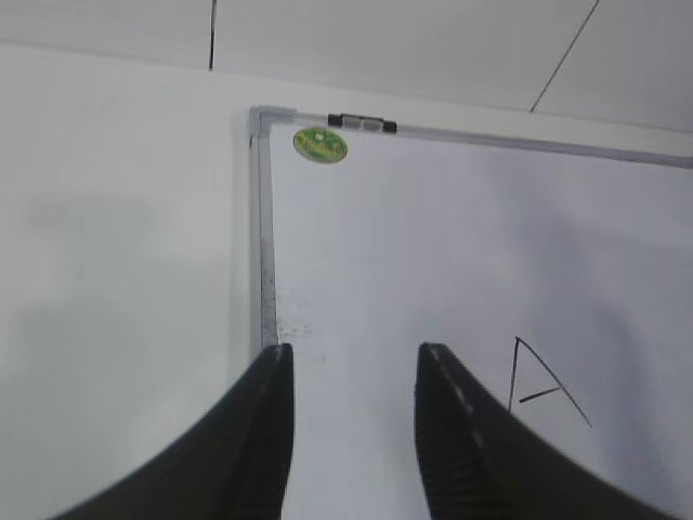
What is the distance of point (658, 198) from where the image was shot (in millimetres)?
608

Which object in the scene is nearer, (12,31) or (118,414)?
(118,414)

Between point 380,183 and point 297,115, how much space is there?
0.117 meters

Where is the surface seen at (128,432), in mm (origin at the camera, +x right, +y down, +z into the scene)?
(-131, 114, 322)

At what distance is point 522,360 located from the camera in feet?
1.360

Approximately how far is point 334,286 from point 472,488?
34.4cm

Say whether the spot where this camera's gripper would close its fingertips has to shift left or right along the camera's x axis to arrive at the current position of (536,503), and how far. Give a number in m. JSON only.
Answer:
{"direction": "right", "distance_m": 0.020}

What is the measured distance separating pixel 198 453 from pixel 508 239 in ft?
1.508

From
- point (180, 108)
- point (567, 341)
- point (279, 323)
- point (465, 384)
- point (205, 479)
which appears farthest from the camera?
point (180, 108)

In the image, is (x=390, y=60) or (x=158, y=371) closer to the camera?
(x=158, y=371)

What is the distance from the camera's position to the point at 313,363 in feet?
1.218

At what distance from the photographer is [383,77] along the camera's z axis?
0.615 m

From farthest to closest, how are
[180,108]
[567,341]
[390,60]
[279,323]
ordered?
[390,60] > [180,108] > [567,341] > [279,323]

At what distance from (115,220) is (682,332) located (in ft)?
1.620

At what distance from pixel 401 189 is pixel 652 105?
406 mm

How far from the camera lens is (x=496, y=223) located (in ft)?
1.682

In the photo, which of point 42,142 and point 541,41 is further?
point 541,41

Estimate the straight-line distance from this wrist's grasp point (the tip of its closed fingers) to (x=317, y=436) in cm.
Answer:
23.9

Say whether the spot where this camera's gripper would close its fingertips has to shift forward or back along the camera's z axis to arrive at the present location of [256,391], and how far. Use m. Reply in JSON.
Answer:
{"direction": "back", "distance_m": 0.027}

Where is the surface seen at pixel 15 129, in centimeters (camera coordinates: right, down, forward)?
(-28.3, -9.6, 45.9)

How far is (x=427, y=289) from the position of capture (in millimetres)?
438

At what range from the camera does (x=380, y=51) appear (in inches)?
23.24

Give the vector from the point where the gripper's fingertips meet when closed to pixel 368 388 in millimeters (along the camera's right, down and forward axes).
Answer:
(13, 69, 248)

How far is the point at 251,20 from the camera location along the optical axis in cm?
54.6

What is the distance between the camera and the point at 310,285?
414 millimetres

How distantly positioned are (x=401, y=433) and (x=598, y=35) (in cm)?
50.5

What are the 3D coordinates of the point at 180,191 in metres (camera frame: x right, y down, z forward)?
(-0.143, -0.044, 0.457)
